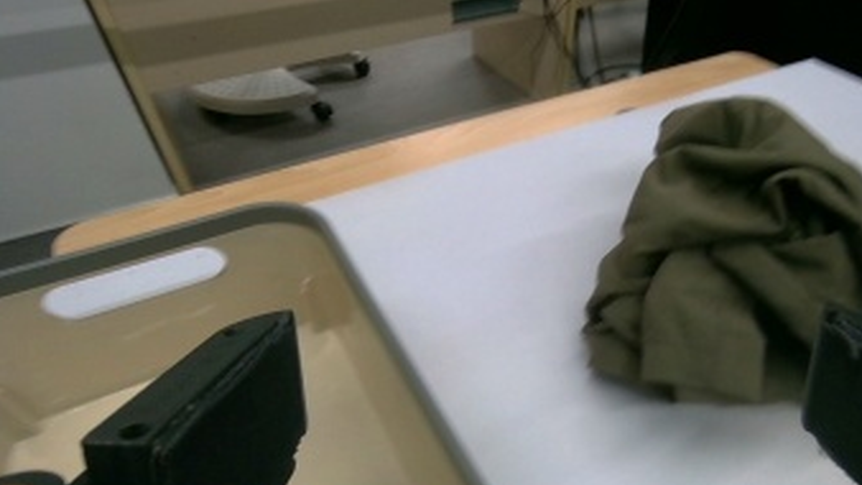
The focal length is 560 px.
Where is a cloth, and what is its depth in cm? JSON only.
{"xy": [740, 261], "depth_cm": 27.4}
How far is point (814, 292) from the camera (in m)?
0.263
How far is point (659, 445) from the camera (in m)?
0.295
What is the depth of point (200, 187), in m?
1.539
